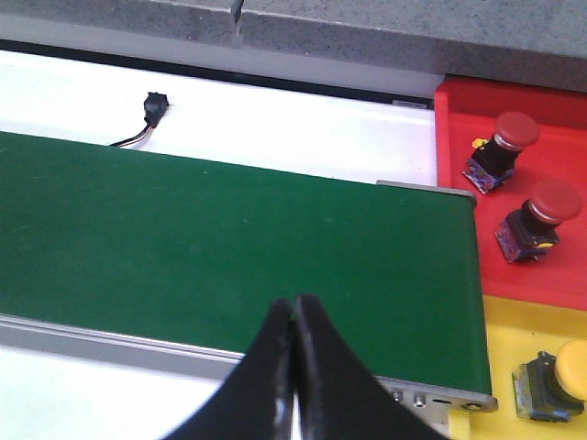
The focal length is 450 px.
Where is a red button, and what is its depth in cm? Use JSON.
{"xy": [516, 127], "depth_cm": 38.9}
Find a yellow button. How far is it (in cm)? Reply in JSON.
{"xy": [571, 357], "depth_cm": 27.9}
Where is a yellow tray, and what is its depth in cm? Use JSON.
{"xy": [523, 329], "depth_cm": 36.3}
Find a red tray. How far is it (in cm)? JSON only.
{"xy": [468, 104], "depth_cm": 49.3}
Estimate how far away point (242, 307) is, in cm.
29.6
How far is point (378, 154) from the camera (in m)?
0.47
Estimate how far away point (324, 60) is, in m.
0.48
